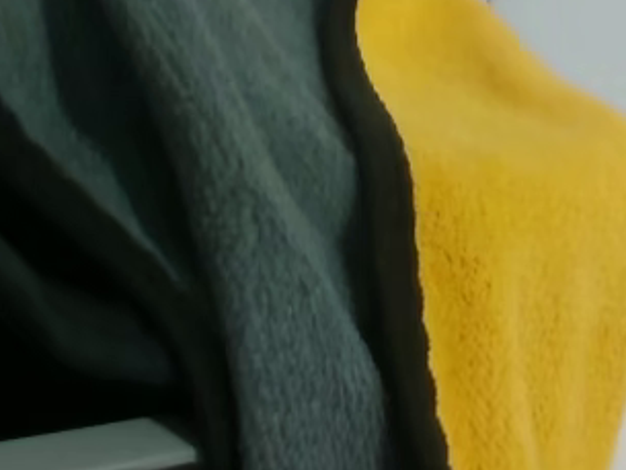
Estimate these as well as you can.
Q1. The point at [159, 183] is how far from the camera?
A1. ~199 mm

Q2. The point at [126, 157] is how far from the camera?
A2. ~201 mm

Q3. The point at [544, 165] is how far from the camera?
A3. ~243 mm

Q4. The point at [200, 341] is how far from the camera?
A4. ~187 mm

Q5. The point at [590, 154] is how far from the camera?
A5. ~255 mm

